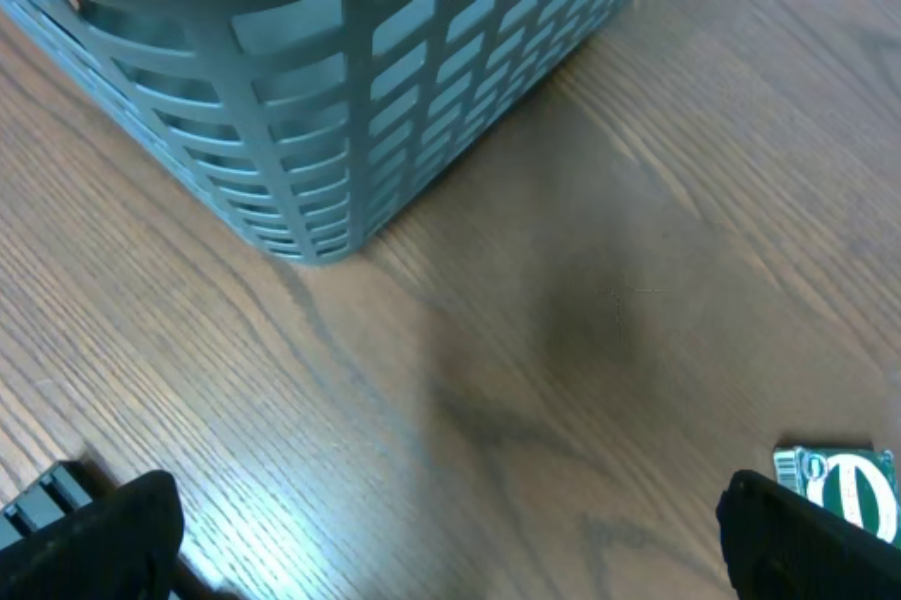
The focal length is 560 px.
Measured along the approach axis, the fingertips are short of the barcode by 195 millimetres.
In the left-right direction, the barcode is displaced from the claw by 206 millimetres right.
